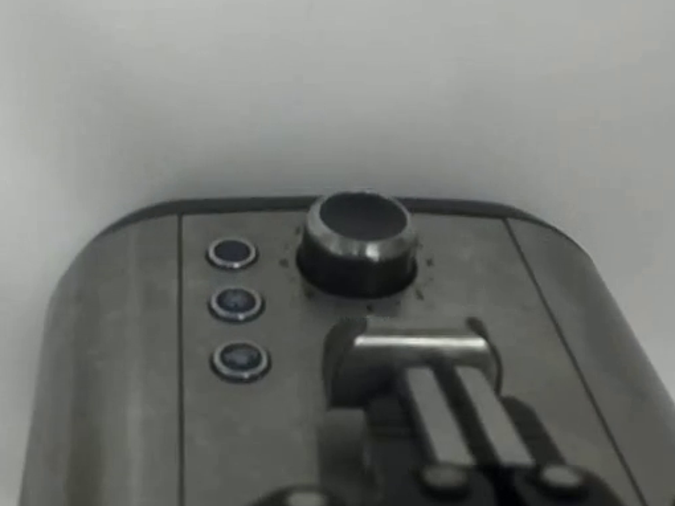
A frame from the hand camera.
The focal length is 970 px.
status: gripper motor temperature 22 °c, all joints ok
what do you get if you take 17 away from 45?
28
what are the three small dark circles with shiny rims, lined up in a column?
push buttons
Would you mind estimating how wide the round knob at pixel x=358, y=243 is? Use a full sentence.
The round knob at pixel x=358, y=243 is roughly 1.0 inches across.
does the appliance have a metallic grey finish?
yes, its body is a metallic grey.
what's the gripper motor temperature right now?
22 °c
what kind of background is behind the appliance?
it's a plain, pale grey-white background.
